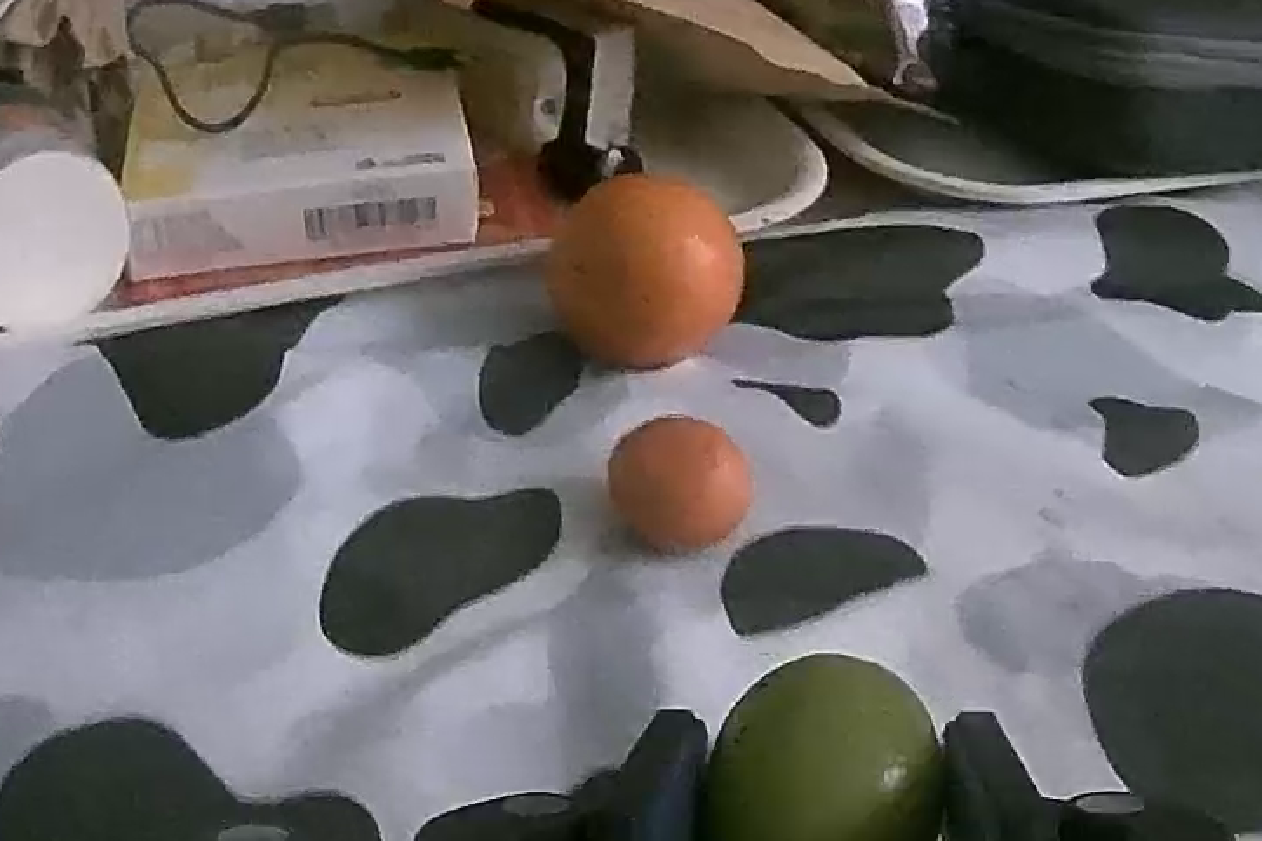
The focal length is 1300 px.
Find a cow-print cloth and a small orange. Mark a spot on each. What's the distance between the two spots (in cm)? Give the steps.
Cow-print cloth: at (1013, 404), depth ≈ 34.4 cm
Small orange: at (677, 483), depth ≈ 28.1 cm
Difference in the image plane ≈ 8.4 cm
Depth difference = 34.4 - 28.1 = 6.3 cm
Straight-line distance = √(difference in the image plane² + depth difference²) = √(8.4² + 6.3²) = 10.5 cm
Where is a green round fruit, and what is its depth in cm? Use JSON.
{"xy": [822, 805], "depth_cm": 13.5}
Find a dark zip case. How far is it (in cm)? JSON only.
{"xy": [1205, 74], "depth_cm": 43.1}
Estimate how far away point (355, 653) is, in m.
0.25
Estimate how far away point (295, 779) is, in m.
0.22
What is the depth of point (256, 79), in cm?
38.0
